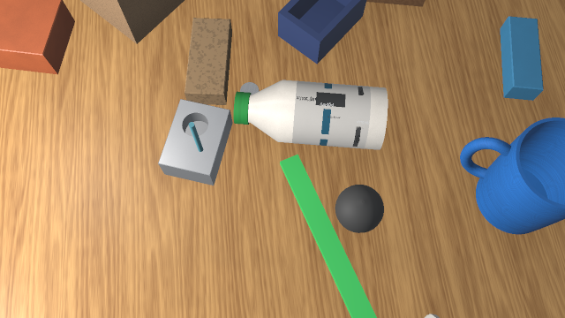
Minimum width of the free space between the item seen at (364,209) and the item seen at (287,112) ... 0.04 m
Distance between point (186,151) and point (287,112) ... 0.10 m
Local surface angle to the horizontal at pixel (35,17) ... 0°
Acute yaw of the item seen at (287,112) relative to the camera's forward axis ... 87°
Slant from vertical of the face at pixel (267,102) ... 58°
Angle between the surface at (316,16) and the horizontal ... 0°
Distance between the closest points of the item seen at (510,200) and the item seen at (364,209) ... 0.08 m
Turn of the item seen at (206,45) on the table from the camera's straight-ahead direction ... 1°
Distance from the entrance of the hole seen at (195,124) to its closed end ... 0.02 m
